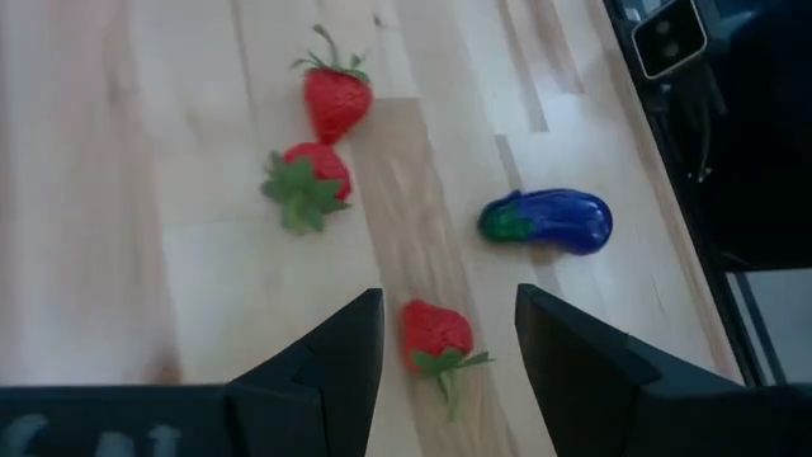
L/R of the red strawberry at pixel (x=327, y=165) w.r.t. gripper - left
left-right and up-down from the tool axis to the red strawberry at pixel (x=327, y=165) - 4.5 centimeters to the left / 2.3 centimeters up
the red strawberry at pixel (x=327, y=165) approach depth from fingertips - 7.5 centimeters
